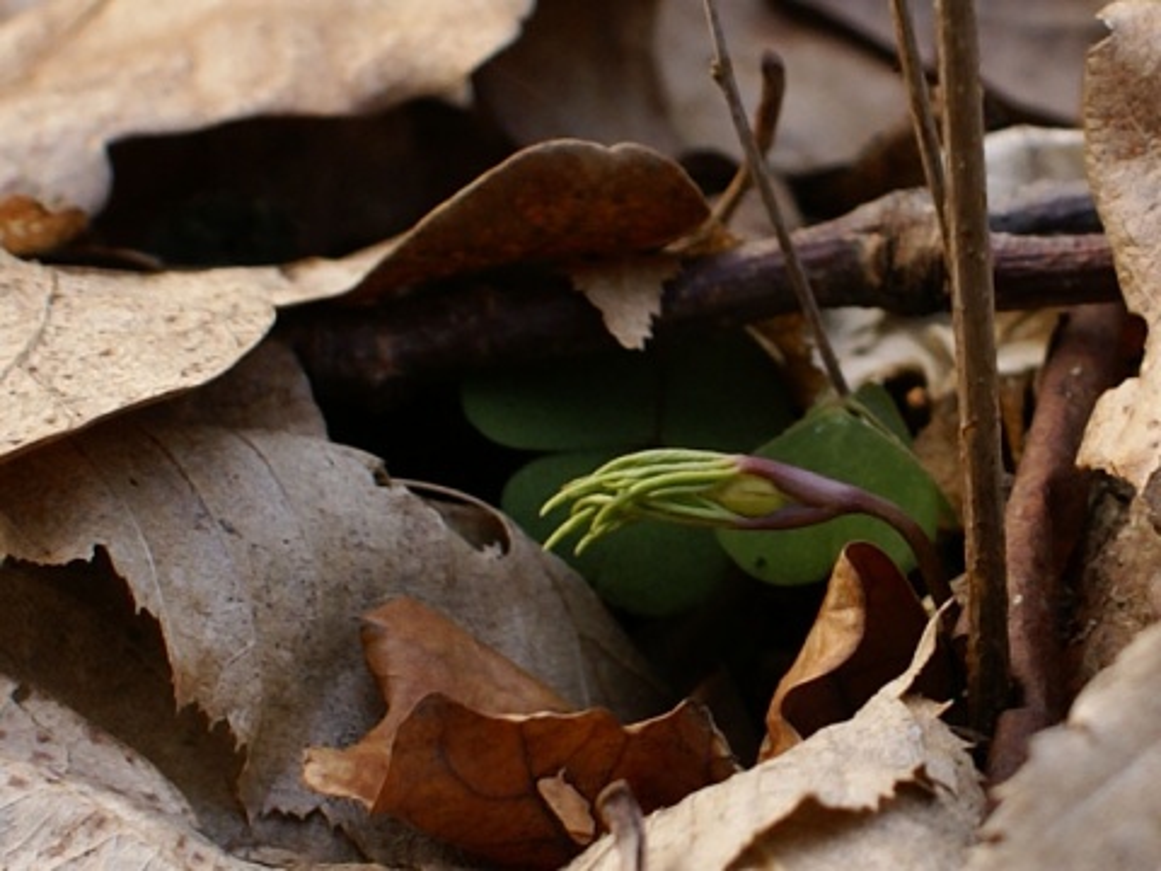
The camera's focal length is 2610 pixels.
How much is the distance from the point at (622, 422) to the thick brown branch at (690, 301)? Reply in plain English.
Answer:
Straight-line distance, the point at (622, 422) to the thick brown branch at (690, 301): 14mm.
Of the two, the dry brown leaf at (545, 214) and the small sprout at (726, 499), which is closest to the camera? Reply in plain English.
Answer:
In the depth comparison of the dry brown leaf at (545, 214) and the small sprout at (726, 499), the closer one is the small sprout.
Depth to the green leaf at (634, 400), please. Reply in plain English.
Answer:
The image puts the green leaf at (634, 400) at a depth of 251mm.
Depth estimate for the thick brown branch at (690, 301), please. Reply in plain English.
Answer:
The camera's distance to the thick brown branch at (690, 301) comes out to 245mm.
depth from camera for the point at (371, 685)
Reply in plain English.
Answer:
By my estimate, the point at (371, 685) is 216mm from the camera.
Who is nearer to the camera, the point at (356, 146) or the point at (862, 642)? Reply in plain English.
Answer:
The nearer to the camera, of the point at (356, 146) and the point at (862, 642), is the point at (862, 642).
